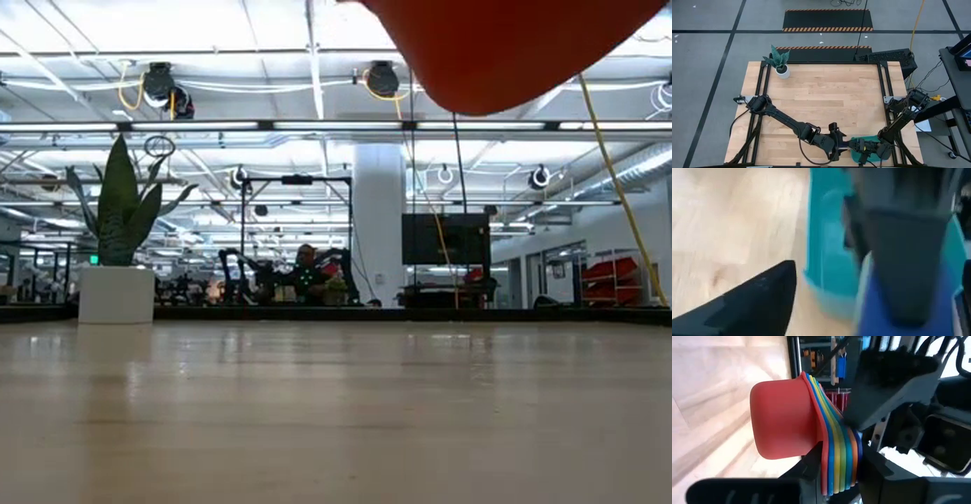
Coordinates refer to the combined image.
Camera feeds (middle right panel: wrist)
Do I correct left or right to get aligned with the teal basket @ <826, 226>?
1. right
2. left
2
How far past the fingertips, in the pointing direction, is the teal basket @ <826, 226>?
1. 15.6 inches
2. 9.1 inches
2
